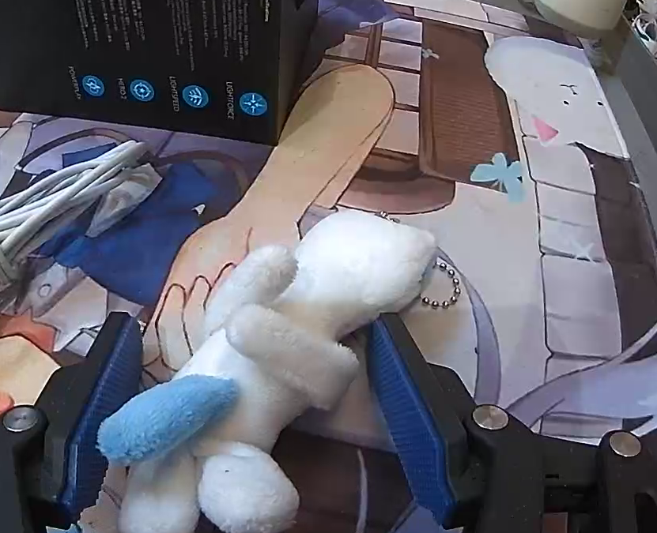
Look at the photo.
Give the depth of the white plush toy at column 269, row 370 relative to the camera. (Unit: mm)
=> 103 millimetres.
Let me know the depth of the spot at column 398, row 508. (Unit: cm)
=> 10.9 centimetres.
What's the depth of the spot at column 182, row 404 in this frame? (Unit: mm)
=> 85 millimetres.
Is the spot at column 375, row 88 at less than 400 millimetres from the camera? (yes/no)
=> Yes.
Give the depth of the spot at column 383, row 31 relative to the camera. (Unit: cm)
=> 24.0 centimetres.
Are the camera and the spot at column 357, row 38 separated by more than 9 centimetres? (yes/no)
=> Yes.
